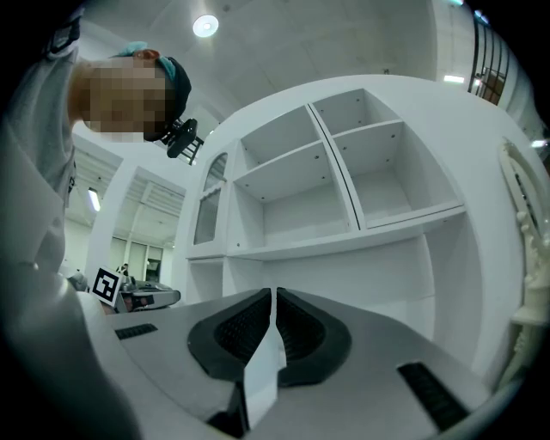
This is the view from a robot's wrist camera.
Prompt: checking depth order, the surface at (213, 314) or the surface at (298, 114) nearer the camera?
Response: the surface at (213, 314)

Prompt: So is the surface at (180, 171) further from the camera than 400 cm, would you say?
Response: no

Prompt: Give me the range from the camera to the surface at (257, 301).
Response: 8.7 cm

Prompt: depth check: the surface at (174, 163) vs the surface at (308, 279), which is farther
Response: the surface at (174, 163)

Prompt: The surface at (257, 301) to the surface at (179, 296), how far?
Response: 28.2 cm

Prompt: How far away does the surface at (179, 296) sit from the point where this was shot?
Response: 23.7 cm

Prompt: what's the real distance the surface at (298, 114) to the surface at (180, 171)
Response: 185.0 cm

